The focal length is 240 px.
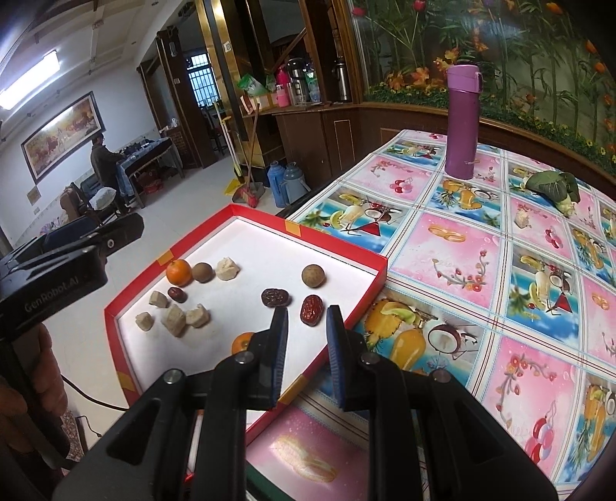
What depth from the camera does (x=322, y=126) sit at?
1318mm

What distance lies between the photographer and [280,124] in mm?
1520

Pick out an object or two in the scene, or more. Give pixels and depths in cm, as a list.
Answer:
- dark date (274, 298): 21.3 cm
- red date (311, 309): 19.8 cm
- white floor (215, 183): 262.3 cm
- fruit-pattern cloth (481, 270): 21.7 cm
- purple flask (462, 121): 29.4 cm

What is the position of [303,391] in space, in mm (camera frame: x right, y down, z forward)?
(-1, 110, 169)

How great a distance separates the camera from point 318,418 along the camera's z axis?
149 mm

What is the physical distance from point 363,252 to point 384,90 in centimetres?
136.3

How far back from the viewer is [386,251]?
0.272m

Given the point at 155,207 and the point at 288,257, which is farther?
the point at 155,207

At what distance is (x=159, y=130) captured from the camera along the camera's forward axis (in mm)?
3535

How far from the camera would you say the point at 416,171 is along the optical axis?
404mm

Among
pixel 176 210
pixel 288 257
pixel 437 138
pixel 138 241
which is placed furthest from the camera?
pixel 176 210

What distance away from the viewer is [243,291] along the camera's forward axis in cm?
24.6

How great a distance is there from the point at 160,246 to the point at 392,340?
215.3 cm

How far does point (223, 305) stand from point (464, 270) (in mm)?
268

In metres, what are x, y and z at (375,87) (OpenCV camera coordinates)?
(0.426, -1.004, 1.122)

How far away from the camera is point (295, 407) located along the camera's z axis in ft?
0.518

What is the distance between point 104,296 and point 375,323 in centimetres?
226.1

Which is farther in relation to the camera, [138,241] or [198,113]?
[198,113]
